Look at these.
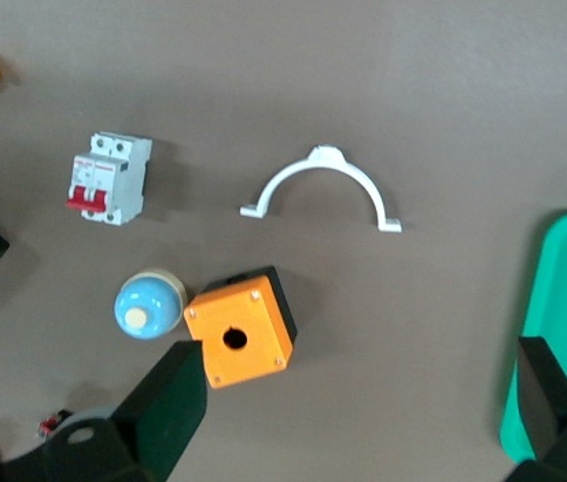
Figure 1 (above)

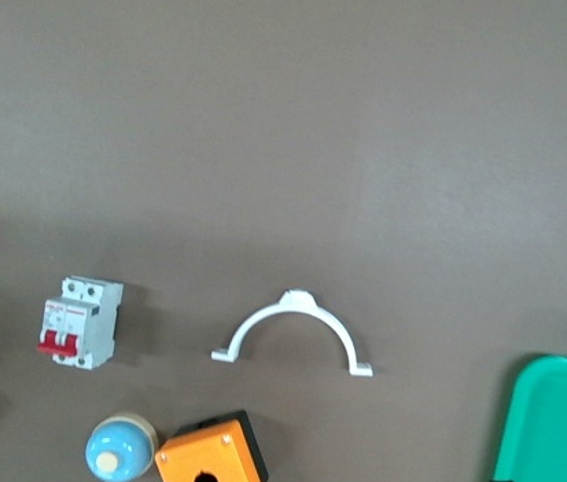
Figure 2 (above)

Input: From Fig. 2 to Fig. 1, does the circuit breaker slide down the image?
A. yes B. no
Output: B. no
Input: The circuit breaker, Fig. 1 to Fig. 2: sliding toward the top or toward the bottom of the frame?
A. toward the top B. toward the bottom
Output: B. toward the bottom
